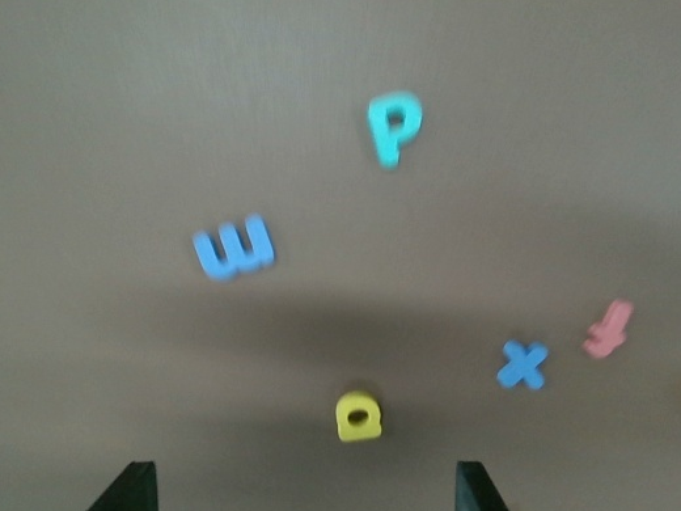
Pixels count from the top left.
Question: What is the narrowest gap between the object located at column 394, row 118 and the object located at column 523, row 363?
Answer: 4 inches

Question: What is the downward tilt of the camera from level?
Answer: 81°

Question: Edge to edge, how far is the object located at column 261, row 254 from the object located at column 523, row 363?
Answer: 5 inches

